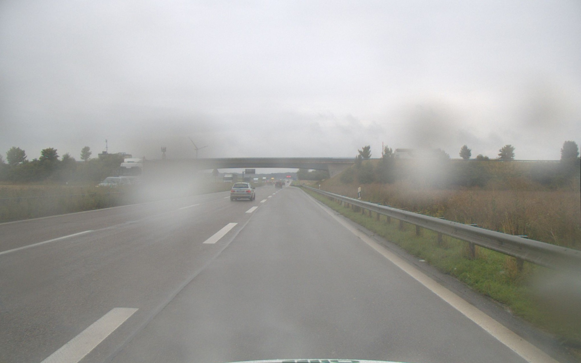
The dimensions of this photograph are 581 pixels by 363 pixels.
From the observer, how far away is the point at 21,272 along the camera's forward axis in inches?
317

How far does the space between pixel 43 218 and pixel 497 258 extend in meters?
16.8

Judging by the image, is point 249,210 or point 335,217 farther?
point 249,210

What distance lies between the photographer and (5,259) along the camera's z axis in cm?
916

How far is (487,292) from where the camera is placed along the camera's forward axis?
6.96 meters

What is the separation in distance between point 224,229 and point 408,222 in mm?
5885

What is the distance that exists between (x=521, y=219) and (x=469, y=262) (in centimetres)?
614

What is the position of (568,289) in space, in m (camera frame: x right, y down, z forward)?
(3.78, 1.46, 6.77)

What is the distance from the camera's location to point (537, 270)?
754cm

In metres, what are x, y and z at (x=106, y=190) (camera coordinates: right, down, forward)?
(-11.22, 0.66, 29.04)

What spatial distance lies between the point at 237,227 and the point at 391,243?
5.49 metres

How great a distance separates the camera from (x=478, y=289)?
7355 millimetres

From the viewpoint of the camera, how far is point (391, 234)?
13996 mm

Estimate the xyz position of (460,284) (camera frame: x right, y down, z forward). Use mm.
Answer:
(2632, 1614, 7795)

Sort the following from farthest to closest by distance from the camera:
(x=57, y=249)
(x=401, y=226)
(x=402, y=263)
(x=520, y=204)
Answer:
(x=401, y=226)
(x=520, y=204)
(x=57, y=249)
(x=402, y=263)

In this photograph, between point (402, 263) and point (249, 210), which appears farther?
point (249, 210)

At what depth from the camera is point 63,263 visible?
8966mm

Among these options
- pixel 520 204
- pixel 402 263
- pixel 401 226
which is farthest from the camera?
pixel 401 226

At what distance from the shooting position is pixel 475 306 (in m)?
6.29

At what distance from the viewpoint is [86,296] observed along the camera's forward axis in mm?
6323

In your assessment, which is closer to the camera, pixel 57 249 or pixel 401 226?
pixel 57 249

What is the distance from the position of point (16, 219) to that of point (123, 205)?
11086 millimetres

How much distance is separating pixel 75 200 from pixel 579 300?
21912 millimetres
